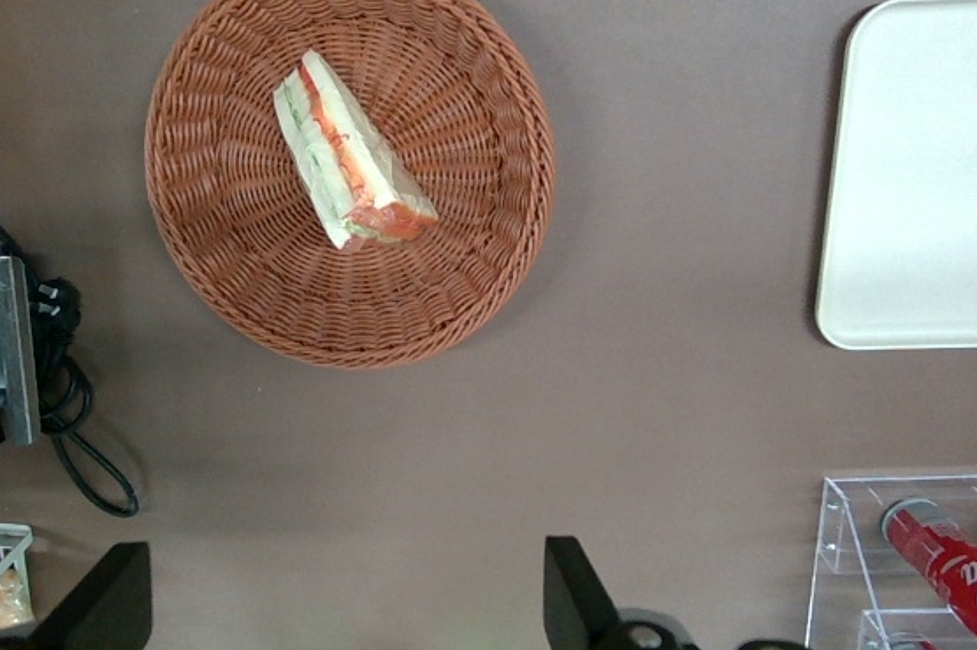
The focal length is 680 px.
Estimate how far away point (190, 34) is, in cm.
46.2
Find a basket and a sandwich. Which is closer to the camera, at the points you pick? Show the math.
Basket: pixel (461, 271), depth ≈ 53.7 cm
Sandwich: pixel (348, 158), depth ≈ 43.4 cm
Comparison: 43.4 < 53.7
Closer: sandwich
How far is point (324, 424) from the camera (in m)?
0.60
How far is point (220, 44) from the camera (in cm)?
47.9
